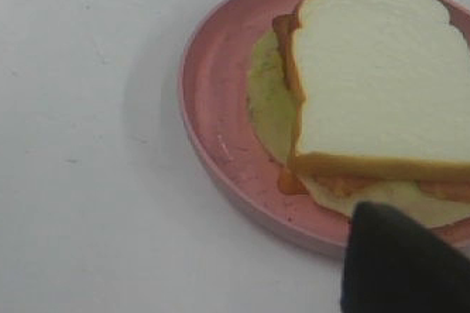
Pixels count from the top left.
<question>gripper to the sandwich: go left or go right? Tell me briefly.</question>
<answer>Right, that's it.</answer>
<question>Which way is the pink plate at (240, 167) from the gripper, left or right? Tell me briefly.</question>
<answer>Should be right.</answer>
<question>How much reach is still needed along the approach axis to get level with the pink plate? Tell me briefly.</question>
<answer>Estimated 0.261 m.</answer>
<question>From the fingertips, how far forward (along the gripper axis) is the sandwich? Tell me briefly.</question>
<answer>Something like 0.245 m.</answer>
